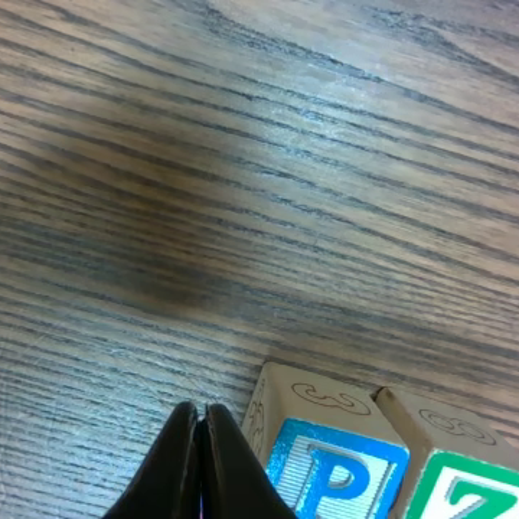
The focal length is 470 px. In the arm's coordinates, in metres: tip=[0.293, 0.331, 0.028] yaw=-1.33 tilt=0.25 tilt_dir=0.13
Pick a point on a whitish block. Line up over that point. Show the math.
Whitish block: pixel (326, 444)
Spot straight below the gripper: (195, 361)
Gap right in the picture ≈ 0.027 m
Gap up in the picture ≈ -0.006 m
Picture right, in the arm's axes = (cos(yaw), sin(yaw)) = (cos(-1.33), sin(-1.33)) = (0.238, -0.971)
Picture up, in the arm's axes = (-sin(yaw), cos(yaw)) = (0.971, 0.238)
Move = gap right × picture right + gap up × picture up = 0.027 × (0.238, -0.971) + (-0.006) × (0.971, 0.238) = (0.001, -0.028) m
Target = tip + move = (0.293, 0.331) + (0.001, -0.028) = (0.294, 0.303) m
Length of the move = √(0.001² + (-0.028)²) = 0.028 m
Lined up before the move (within 0.02 m)? 0.028 ≥ 0.02, so no
